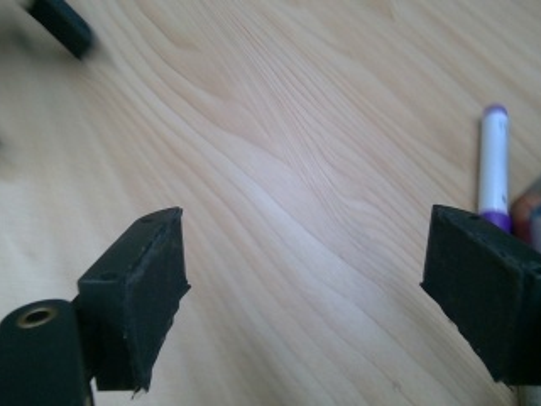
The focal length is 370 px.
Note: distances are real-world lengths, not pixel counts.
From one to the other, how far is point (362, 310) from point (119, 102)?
0.179m

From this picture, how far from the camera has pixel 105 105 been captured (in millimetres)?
216

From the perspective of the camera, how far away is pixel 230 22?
10.55 inches

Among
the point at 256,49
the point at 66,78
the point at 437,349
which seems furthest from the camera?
the point at 256,49

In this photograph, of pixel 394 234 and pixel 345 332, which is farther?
pixel 394 234

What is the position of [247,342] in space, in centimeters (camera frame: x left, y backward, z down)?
(1.0, -16.1, 6.1)

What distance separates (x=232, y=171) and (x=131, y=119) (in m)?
0.068

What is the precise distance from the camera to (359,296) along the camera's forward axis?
177mm

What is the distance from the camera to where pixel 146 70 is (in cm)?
23.5

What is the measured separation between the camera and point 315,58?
25.9cm

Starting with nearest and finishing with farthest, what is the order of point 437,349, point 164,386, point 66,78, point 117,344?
point 117,344 < point 164,386 < point 437,349 < point 66,78

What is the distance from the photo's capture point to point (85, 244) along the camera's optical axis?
174 millimetres

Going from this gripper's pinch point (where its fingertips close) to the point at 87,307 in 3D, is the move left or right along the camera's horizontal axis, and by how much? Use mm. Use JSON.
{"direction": "left", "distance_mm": 42}

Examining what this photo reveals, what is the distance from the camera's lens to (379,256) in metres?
0.189

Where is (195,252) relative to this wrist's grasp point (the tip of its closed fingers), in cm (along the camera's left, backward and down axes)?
(4.7, -6.6, 1.8)

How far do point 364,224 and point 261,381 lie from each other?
3.71 inches

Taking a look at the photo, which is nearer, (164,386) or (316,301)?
(164,386)

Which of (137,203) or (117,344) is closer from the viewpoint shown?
(117,344)

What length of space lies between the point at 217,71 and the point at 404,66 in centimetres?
13.6

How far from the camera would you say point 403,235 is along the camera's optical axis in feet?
0.645

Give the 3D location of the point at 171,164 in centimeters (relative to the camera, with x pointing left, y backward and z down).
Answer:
(5.4, -20.1, -2.1)

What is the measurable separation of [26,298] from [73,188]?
5.7 cm

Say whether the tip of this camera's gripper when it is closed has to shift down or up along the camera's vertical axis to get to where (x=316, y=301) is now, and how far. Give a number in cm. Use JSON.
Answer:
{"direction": "down", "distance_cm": 4.0}

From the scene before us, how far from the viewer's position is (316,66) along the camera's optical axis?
10.04 inches

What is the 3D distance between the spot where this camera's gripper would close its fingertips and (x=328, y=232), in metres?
0.083

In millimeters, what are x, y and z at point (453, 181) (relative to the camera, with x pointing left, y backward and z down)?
(-110, -219, -13)

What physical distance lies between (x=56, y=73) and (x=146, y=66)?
0.173 feet
